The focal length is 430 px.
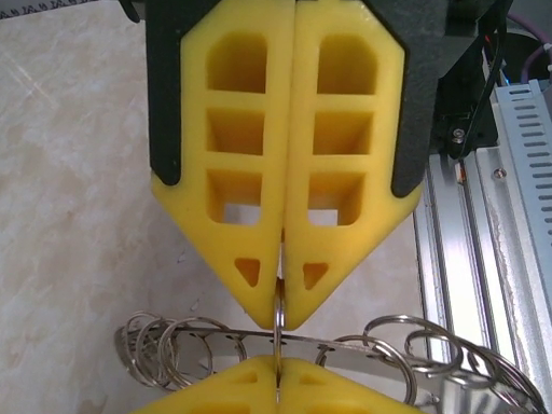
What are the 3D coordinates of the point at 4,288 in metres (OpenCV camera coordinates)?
(-0.283, 0.085, 0.435)

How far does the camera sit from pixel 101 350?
1.236 feet

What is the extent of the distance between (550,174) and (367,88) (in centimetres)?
35.9

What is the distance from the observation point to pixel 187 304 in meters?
0.381

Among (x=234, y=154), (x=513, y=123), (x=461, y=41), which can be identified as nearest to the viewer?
(x=234, y=154)

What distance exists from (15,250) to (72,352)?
0.149 metres

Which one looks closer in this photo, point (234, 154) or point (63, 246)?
point (234, 154)

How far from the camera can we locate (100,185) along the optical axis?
47.4 centimetres

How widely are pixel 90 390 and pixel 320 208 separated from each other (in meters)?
0.353

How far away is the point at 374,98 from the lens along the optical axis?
7.7cm

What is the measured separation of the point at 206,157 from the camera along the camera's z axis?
79 millimetres

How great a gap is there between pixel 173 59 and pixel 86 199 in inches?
17.22

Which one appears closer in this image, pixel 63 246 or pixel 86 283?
pixel 86 283

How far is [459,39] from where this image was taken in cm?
11.6

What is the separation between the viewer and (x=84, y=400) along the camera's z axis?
1.172 ft

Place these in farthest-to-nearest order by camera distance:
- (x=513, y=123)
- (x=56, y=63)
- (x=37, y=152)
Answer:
(x=56, y=63), (x=37, y=152), (x=513, y=123)

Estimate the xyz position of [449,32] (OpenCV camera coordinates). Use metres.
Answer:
(0.046, -0.046, 0.114)

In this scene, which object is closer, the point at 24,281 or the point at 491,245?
the point at 491,245

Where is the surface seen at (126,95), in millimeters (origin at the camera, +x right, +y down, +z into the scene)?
(-189, -141, 541)

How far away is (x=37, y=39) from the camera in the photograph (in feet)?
2.141

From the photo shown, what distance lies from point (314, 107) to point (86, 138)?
50.6 centimetres

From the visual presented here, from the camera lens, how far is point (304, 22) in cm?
7.5

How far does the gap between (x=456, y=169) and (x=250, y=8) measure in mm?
359
